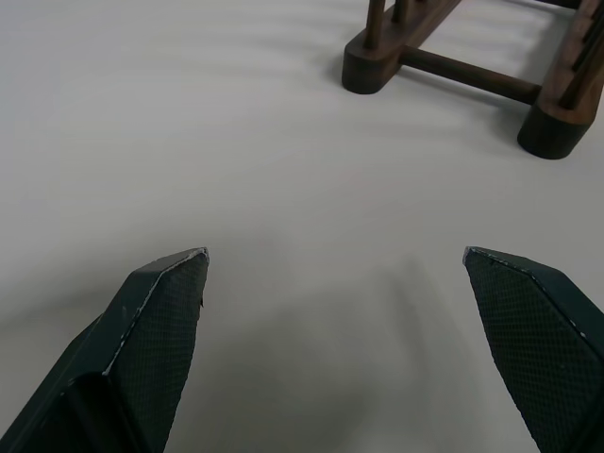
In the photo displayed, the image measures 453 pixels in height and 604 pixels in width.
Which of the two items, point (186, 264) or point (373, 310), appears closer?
point (186, 264)

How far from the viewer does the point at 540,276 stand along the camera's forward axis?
0.074 meters

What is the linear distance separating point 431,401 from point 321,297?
0.044 m

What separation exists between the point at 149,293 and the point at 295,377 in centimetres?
5.4

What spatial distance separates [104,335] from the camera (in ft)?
0.199

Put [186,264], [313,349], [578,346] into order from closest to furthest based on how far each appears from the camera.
1. [578,346]
2. [186,264]
3. [313,349]

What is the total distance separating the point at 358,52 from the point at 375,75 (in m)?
0.015

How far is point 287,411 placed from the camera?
9.8cm

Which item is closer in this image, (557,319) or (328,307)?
(557,319)

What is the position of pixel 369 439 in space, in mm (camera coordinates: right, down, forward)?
(17, 55, 96)

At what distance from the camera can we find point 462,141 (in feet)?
0.586

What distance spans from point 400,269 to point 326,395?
5.0 cm

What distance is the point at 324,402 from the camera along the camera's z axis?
10.1 cm

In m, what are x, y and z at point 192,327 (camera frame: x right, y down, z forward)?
(-0.026, 0.023, 0.087)

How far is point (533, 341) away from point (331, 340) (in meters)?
0.056

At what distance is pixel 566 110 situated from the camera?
0.519ft

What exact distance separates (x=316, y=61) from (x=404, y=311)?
6.55 inches

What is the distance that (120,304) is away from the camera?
0.066m

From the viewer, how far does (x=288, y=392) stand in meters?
0.101

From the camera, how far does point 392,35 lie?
0.651 ft

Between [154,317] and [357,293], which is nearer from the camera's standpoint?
[154,317]

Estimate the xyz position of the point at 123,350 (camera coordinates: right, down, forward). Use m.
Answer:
(-0.029, 0.020, 0.059)

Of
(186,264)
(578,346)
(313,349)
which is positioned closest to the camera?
(578,346)
